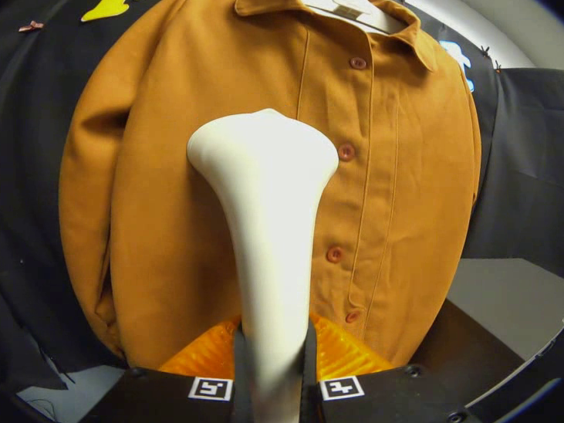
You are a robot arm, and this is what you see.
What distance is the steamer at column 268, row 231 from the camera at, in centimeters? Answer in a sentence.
Looking through the camera, the steamer at column 268, row 231 is about 11.3 cm away.
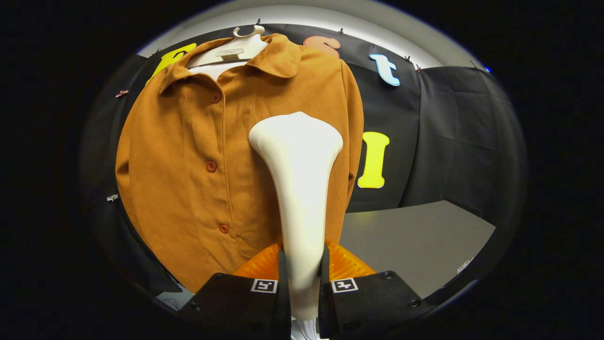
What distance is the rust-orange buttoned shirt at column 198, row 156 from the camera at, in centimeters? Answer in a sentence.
Looking through the camera, the rust-orange buttoned shirt at column 198, row 156 is about 15.6 cm away.
